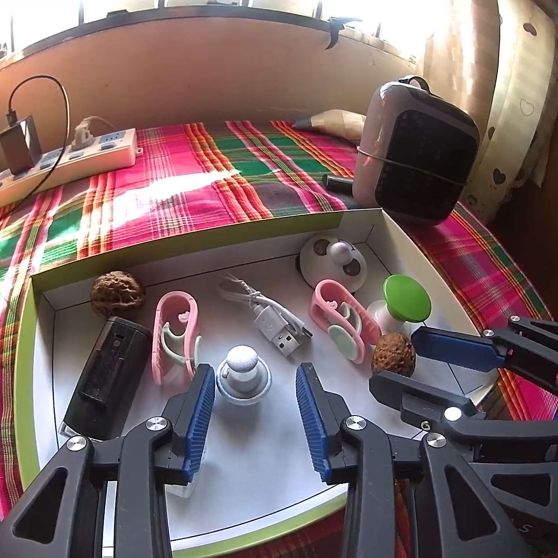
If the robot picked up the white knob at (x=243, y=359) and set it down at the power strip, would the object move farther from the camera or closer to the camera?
Farther.
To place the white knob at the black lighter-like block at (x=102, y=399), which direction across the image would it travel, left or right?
Left.
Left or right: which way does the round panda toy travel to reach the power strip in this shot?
Left.
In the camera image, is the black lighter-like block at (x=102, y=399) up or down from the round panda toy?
Down.
